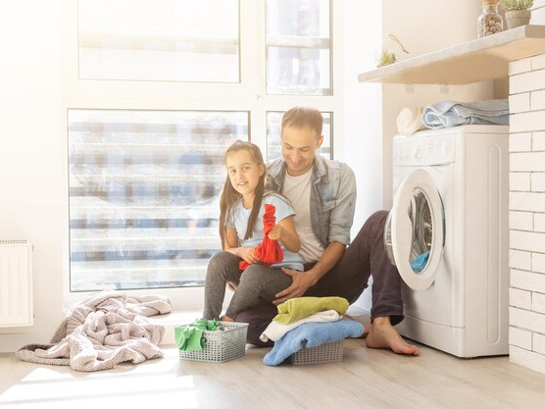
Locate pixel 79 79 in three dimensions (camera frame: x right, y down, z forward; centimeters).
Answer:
(-82, -53, 362)

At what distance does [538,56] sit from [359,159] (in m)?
1.22

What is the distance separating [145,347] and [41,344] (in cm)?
43

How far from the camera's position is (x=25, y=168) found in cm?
313

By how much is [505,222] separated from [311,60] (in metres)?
1.41

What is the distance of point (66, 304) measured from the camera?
3580 millimetres

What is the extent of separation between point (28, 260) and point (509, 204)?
1700 millimetres

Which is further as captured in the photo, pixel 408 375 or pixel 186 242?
pixel 186 242

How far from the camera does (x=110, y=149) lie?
371 cm

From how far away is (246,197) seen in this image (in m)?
3.22

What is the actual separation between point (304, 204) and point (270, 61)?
0.86 m

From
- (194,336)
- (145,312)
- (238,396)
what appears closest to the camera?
(238,396)

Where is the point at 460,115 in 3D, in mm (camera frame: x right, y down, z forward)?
(643, -305, 2886)

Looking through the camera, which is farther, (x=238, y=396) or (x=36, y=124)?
(x=36, y=124)

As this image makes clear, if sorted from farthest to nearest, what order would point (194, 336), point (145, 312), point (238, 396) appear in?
point (145, 312) > point (194, 336) > point (238, 396)

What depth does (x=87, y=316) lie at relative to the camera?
10.4 ft

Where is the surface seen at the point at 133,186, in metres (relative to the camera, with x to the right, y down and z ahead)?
(-0.61, -0.08, 3.75)

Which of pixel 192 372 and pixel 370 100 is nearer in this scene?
pixel 192 372

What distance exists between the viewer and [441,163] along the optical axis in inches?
116

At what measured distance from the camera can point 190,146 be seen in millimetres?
3799

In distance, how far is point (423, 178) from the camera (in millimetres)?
2928

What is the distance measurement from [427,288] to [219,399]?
3.27 feet

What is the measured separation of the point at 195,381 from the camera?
2.59m
